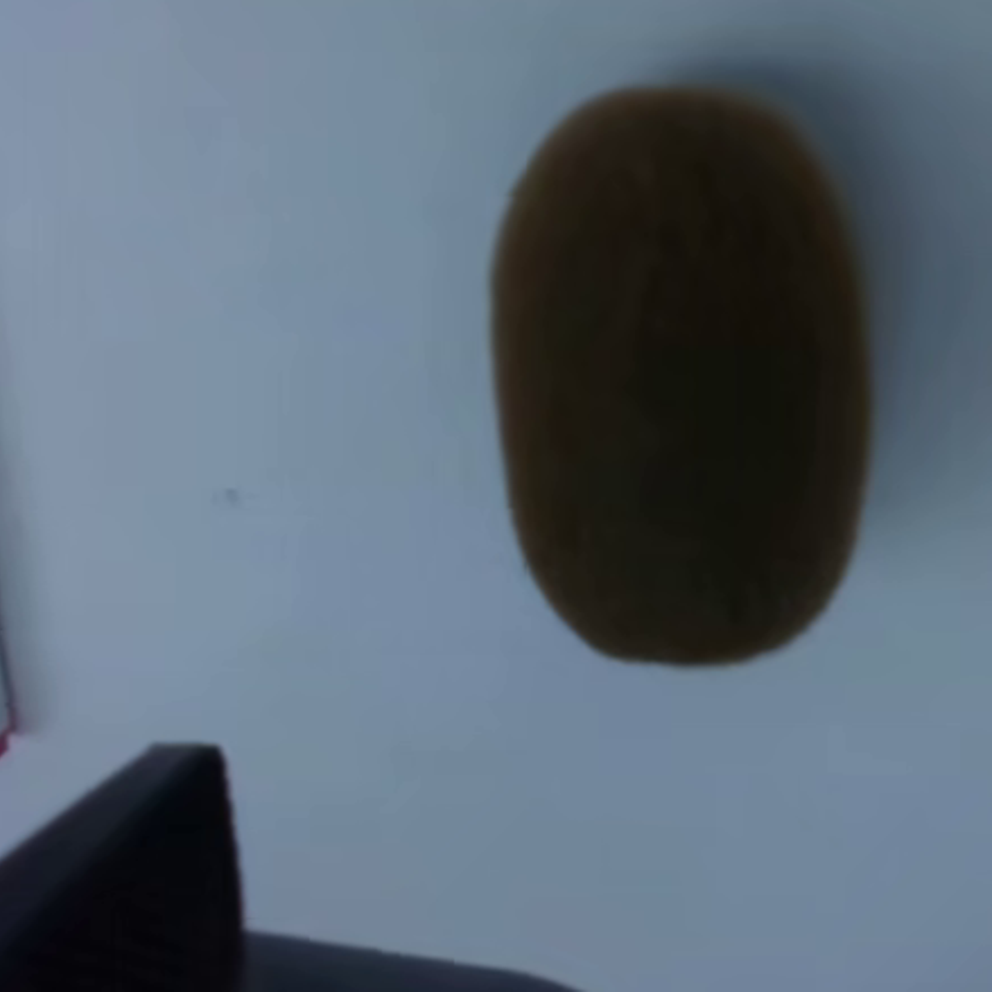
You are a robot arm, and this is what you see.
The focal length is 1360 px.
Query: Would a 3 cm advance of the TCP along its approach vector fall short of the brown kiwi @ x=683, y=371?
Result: yes
